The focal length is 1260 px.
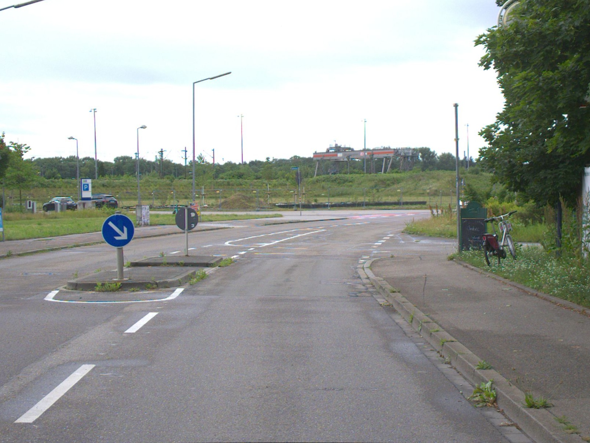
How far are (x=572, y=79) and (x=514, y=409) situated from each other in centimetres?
736

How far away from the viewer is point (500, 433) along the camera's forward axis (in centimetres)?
876

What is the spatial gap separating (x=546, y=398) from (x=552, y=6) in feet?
21.4

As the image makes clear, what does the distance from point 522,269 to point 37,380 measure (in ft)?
44.8

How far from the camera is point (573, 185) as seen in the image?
23117 millimetres

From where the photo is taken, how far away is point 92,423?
28.9 ft

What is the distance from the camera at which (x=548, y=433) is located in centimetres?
794

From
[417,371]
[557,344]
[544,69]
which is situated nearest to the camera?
[417,371]

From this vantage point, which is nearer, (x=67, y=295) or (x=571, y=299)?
(x=571, y=299)

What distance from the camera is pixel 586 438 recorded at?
773 centimetres

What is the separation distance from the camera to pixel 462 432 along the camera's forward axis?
28.5 ft

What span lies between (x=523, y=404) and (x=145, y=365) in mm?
4221

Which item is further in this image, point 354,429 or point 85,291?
point 85,291

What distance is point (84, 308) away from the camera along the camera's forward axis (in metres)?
18.5

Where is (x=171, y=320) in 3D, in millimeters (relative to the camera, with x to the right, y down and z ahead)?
(-1631, 1298, 16624)

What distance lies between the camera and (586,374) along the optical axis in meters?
10.4

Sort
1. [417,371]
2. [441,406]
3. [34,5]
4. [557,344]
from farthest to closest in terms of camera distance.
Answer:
[34,5], [557,344], [417,371], [441,406]

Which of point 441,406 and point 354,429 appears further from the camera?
point 441,406

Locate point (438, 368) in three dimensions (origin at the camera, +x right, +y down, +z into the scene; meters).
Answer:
(1.36, 1.38, 11.96)

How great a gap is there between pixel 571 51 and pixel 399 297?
575 cm

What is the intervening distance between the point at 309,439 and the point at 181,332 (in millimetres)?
6833

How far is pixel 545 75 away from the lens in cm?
1554

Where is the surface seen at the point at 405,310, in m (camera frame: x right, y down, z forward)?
(1.59, 1.27, 18.17)
